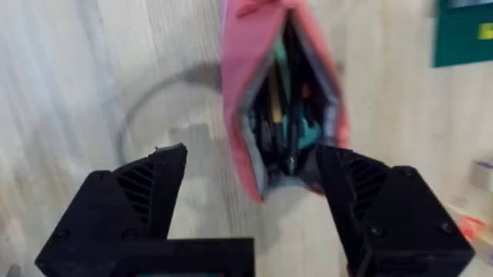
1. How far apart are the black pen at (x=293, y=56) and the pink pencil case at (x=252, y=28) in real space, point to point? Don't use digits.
Two inches
